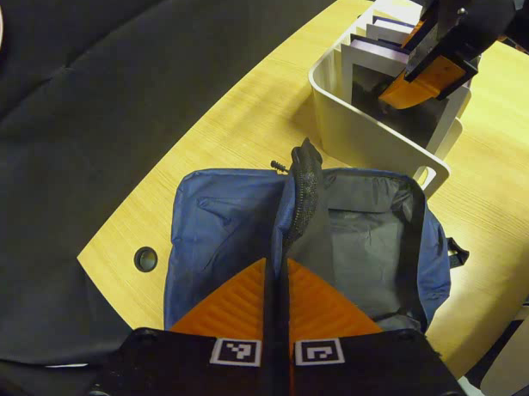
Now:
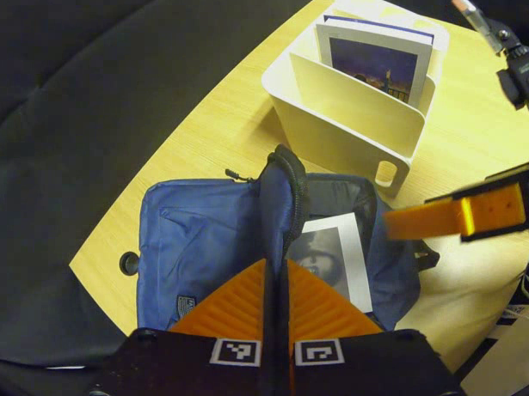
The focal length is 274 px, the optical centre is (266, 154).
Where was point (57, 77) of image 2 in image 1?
[85, 56]
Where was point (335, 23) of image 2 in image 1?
[382, 24]
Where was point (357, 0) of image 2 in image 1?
[395, 3]
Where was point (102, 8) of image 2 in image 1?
out of view
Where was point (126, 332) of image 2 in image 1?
[132, 330]
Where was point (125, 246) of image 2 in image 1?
[140, 241]
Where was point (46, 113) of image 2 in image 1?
[68, 95]
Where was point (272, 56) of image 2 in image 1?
[301, 52]
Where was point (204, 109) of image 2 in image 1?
[230, 102]
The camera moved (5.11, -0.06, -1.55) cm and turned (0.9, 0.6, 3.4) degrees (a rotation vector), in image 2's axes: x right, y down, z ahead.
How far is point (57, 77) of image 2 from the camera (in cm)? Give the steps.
Same point in image 1: (85, 56)
Lens distortion: too large to triangulate
Depth ≈ 28.3 cm
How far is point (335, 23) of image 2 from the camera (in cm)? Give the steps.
Same point in image 1: (382, 24)
Lens distortion: too large to triangulate
Depth ≈ 33.8 cm
